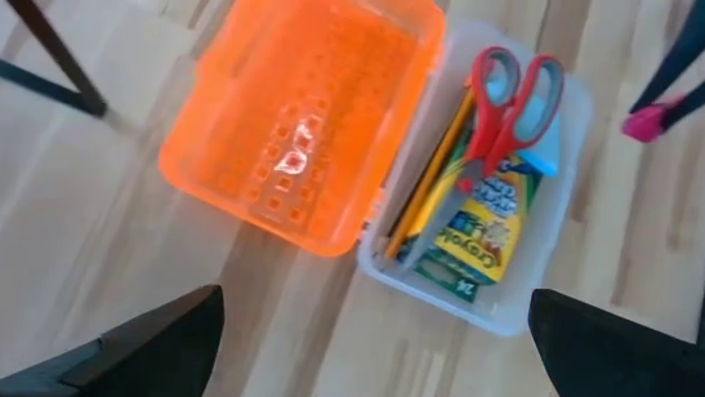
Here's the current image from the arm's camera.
How far are the gripper fingertips from the scissors located at (508, 96)? Answer: ~25.2 cm
